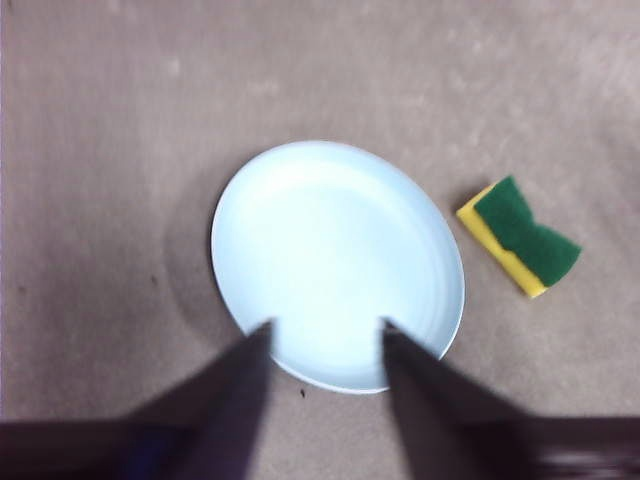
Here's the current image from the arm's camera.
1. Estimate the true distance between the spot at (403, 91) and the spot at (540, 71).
10.0 inches
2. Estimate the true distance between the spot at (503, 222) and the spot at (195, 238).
10.7 inches
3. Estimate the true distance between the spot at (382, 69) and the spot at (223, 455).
18.7 inches
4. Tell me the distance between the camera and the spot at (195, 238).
13.0 inches
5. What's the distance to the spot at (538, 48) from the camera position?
25.6 inches
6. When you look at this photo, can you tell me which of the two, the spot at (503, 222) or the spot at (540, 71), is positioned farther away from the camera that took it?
The spot at (540, 71)
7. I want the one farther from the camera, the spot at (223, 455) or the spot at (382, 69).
The spot at (382, 69)
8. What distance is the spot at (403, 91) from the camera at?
19.4 inches
